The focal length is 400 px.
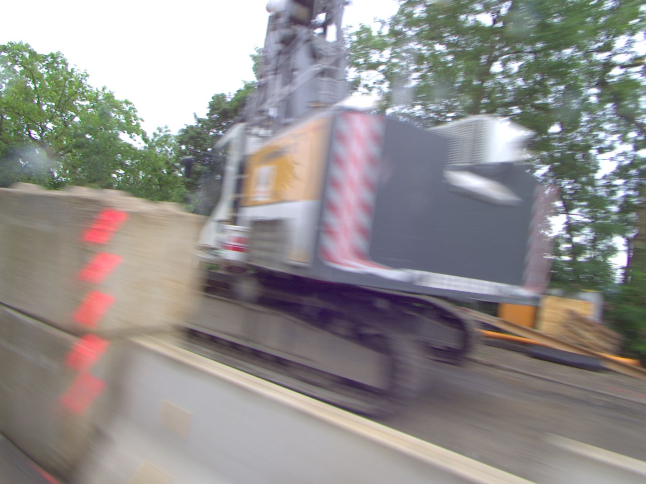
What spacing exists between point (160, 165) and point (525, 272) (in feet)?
72.3

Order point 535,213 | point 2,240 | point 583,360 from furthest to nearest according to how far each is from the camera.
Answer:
point 583,360 > point 535,213 > point 2,240

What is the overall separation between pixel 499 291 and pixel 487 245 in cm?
51

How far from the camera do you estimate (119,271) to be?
2413mm

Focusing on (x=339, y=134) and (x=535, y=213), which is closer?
(x=339, y=134)

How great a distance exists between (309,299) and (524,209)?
2.52 metres

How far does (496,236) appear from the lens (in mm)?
3923

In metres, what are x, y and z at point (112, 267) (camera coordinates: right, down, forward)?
(-1.25, 0.15, 2.40)

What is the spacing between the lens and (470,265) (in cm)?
377

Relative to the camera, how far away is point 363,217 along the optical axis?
3.30 m

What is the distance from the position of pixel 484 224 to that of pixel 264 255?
2.28 meters

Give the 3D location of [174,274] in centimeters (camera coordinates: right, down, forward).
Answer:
(-102, 22, 276)

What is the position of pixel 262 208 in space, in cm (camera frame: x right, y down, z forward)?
(-71, -39, 477)

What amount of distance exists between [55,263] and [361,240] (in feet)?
6.94

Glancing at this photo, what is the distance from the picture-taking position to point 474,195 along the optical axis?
12.3 feet

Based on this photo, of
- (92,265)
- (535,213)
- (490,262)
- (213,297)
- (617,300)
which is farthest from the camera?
(617,300)

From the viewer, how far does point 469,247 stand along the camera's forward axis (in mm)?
3766

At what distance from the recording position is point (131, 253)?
2.47 meters

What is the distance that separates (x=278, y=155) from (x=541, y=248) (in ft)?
10.4

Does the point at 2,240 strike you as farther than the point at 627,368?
No

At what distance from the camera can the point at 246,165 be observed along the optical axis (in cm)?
583

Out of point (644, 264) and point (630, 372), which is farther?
point (644, 264)

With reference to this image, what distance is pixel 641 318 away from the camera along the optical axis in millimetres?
8673
